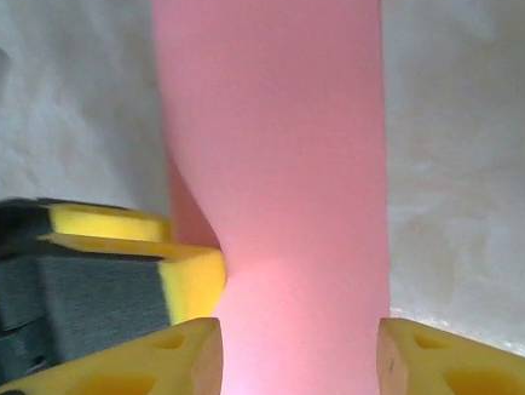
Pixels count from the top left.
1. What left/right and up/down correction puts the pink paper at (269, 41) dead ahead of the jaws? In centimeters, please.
left 1.0, up 3.7
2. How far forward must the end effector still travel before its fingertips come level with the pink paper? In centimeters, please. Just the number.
10.2
